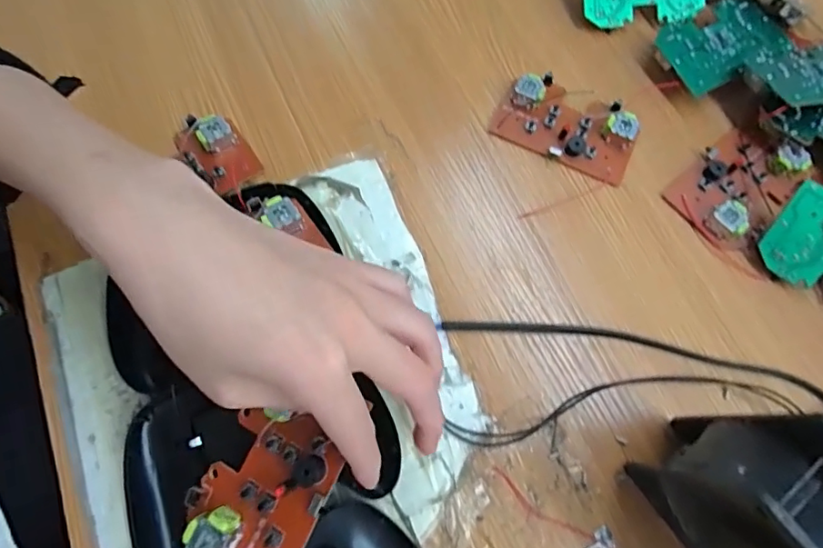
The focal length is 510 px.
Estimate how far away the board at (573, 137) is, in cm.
33.8
